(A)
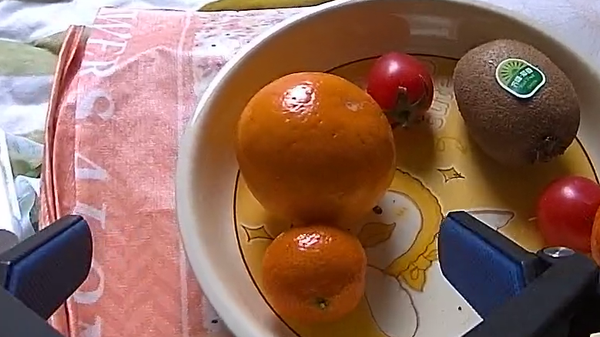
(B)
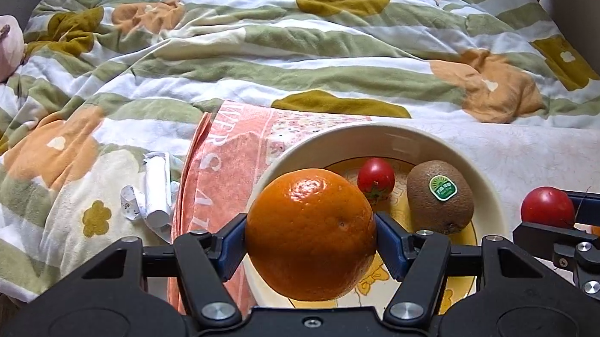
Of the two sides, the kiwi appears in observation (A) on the right.
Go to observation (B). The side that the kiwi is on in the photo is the right.
